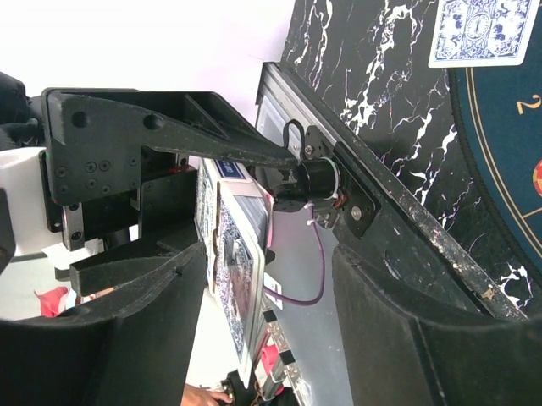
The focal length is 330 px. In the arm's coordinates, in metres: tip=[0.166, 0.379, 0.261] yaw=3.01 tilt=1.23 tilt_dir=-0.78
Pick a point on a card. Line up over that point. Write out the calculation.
Card: pixel (478, 33)
Where the gripper would land: (268, 250)
Offset right in the picture ≈ -0.085 m (measured in the arm's xy plane; from this camera angle, the point appears right of the landing spot)
Offset up in the picture ≈ 0.129 m
Picture right, in the arm's axes = (cos(yaw), sin(yaw)) = (cos(3.01), sin(3.01)) = (-0.991, 0.131)
Picture up, in the arm's axes = (-sin(yaw), cos(yaw)) = (-0.131, -0.991)
Move = offset right · picture right + offset up · picture up = -0.085 · (-0.991, 0.131) + 0.129 · (-0.131, -0.991) = (0.067, -0.139) m
Goal = tip + move = (0.166, 0.379) + (0.067, -0.139) = (0.233, 0.240) m
Length of the move = √(0.067² + (-0.139)²) = 0.154 m
Already lined up (within 0.02 m)? 0.154 ≥ 0.02, so no
